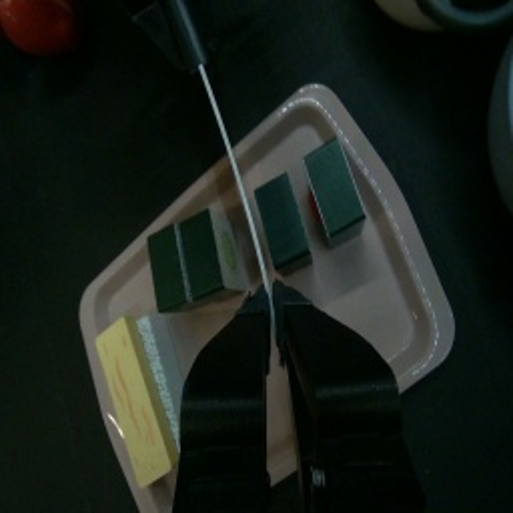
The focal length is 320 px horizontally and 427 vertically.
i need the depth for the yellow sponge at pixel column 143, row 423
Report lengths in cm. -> 18.8
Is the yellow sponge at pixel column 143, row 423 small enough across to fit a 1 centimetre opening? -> No
